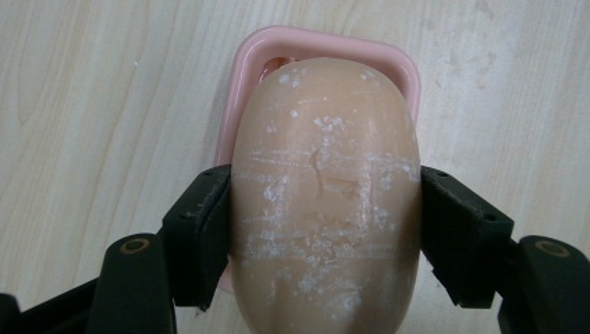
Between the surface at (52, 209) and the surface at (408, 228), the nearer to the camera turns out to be the surface at (408, 228).
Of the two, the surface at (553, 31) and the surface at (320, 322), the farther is the surface at (553, 31).
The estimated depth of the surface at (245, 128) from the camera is 85 mm.
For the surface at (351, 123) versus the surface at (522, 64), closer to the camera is the surface at (351, 123).
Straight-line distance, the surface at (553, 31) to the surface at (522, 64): 24 mm.
